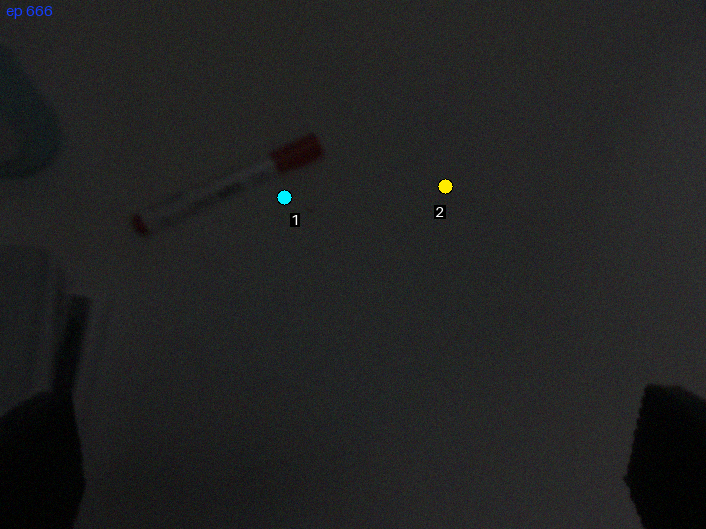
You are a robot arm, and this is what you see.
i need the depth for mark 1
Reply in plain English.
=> Mark 1 appears at a camera distance of 43.0 centimeters.
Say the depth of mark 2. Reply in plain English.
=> In this image, the depth of mark 2 is roughly 42.7 centimeters.
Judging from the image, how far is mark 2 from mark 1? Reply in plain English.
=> Going straight from mark 2 to mark 1 covers 10.3 centimeters.
